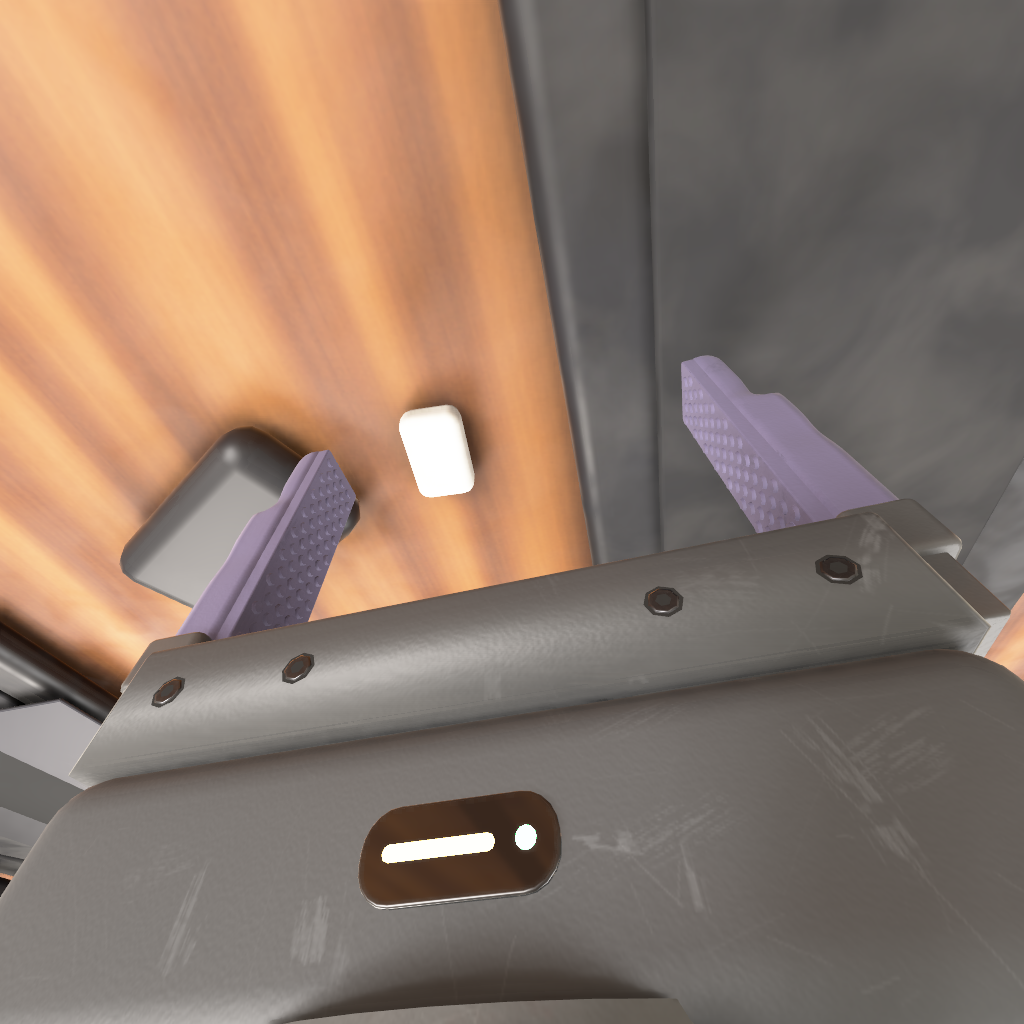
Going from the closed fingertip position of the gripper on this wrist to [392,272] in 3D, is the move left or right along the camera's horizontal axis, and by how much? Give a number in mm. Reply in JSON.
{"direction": "left", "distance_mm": 37}

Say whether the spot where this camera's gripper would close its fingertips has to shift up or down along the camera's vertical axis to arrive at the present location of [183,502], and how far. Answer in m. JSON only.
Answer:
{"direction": "down", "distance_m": 0.021}

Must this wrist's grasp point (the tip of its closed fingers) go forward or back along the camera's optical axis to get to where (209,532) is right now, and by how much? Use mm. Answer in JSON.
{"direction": "forward", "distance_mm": 41}

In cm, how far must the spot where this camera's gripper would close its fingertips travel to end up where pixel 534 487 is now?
6.6

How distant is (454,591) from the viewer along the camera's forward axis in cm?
25.7

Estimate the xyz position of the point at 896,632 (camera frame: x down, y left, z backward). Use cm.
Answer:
(1.3, -4.0, -4.9)

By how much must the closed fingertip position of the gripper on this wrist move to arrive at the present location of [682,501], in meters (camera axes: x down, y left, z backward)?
(0.021, -0.071, -0.038)

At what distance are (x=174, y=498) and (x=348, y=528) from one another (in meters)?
0.067

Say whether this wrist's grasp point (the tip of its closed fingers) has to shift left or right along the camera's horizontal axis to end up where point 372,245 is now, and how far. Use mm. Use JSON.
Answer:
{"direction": "left", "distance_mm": 42}

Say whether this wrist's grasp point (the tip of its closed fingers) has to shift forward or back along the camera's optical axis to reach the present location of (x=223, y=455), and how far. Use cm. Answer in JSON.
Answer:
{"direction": "forward", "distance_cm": 2.2}

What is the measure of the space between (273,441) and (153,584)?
9.3cm

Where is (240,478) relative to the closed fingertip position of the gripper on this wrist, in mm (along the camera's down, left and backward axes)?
(12, 98, -24)

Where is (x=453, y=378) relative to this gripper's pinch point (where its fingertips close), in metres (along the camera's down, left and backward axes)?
(-0.026, 0.020, -0.028)

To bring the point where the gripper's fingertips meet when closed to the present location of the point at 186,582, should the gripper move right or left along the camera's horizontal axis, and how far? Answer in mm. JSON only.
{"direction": "left", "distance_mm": 142}

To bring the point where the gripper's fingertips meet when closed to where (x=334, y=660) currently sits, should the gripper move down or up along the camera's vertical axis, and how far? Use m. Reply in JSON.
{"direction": "down", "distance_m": 0.045}

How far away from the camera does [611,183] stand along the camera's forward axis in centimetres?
12.4

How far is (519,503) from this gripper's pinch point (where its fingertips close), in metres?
0.072

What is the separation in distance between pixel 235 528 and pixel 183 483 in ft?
0.083

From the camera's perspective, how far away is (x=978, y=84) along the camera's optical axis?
4.37 inches

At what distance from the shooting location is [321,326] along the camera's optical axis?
0.165 m
